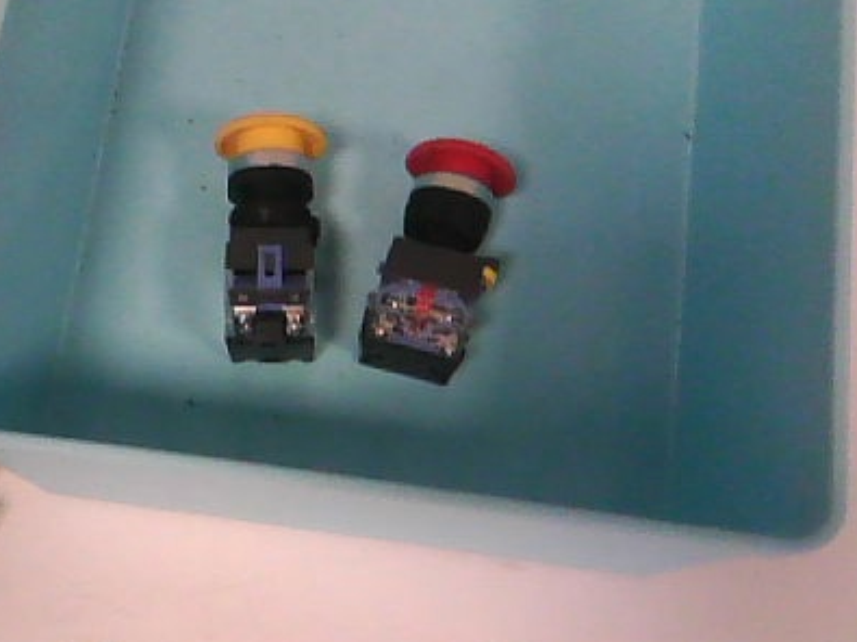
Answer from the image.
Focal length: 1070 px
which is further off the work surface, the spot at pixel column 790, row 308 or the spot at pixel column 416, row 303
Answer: spot at pixel column 790, row 308
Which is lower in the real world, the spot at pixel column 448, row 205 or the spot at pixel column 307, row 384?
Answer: spot at pixel column 307, row 384
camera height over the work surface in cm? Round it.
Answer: 37
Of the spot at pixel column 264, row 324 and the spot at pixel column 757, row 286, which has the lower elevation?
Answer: spot at pixel column 264, row 324
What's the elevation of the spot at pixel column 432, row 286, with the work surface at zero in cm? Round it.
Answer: 3
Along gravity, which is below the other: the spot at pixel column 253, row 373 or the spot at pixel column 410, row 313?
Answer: spot at pixel column 253, row 373
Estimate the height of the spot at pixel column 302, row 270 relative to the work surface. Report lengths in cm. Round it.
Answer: 4
